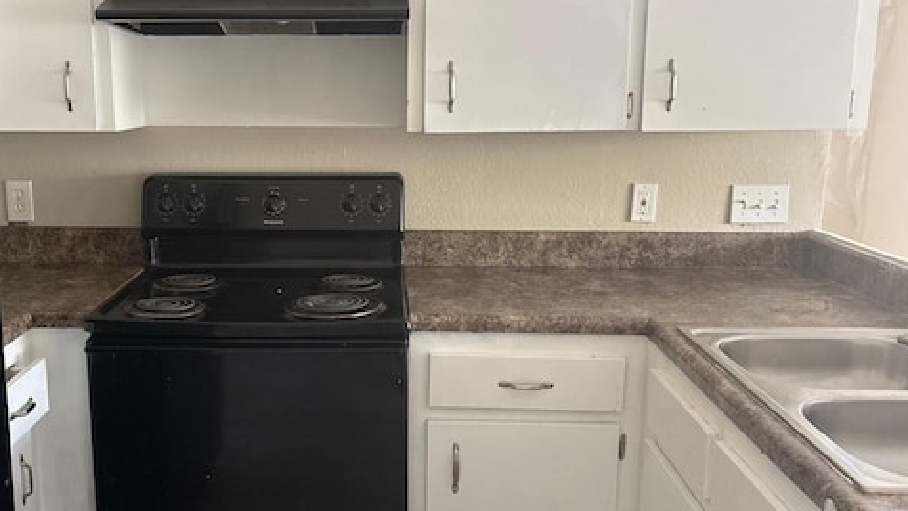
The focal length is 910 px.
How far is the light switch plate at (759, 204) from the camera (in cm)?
254.3
